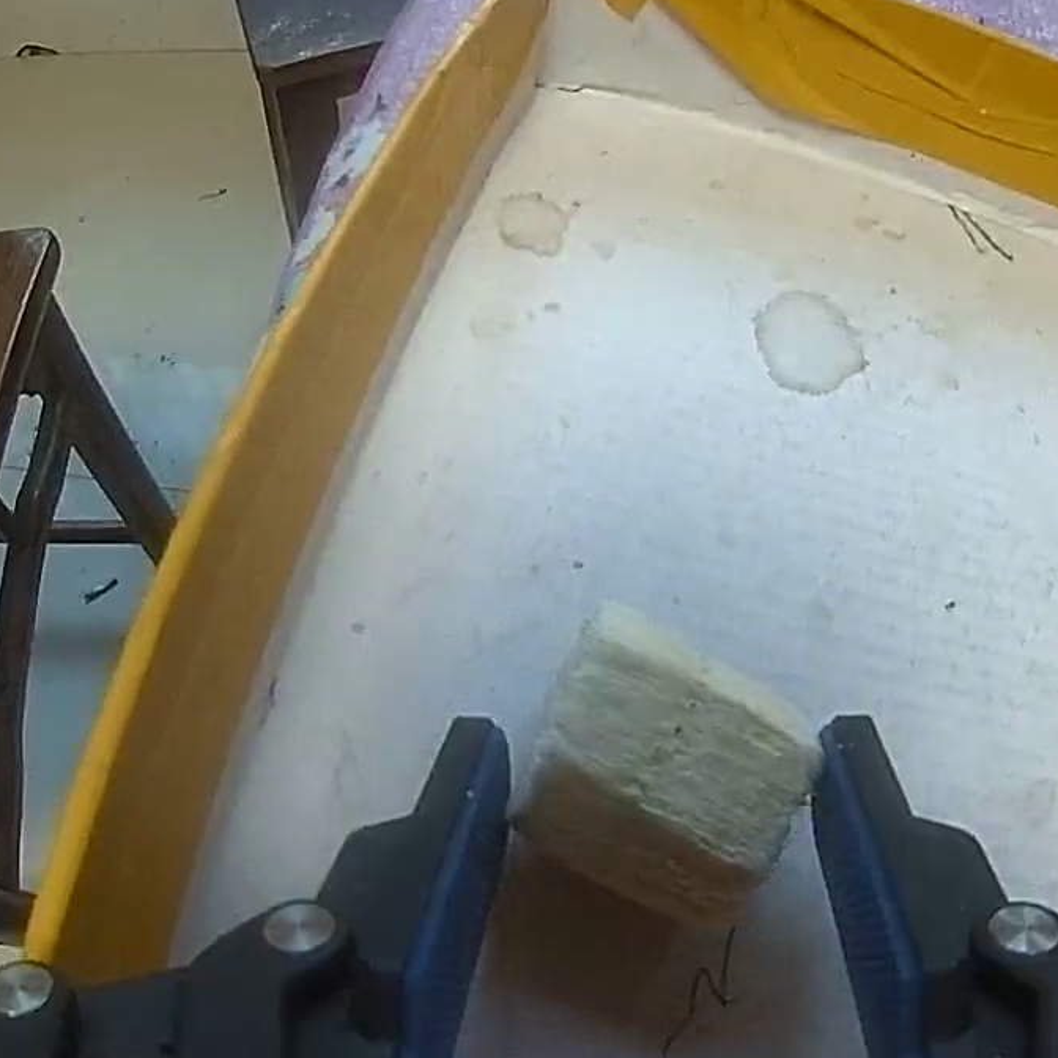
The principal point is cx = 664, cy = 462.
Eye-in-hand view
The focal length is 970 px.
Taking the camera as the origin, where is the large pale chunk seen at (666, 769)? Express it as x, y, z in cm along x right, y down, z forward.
(0.1, 3.2, 10.9)

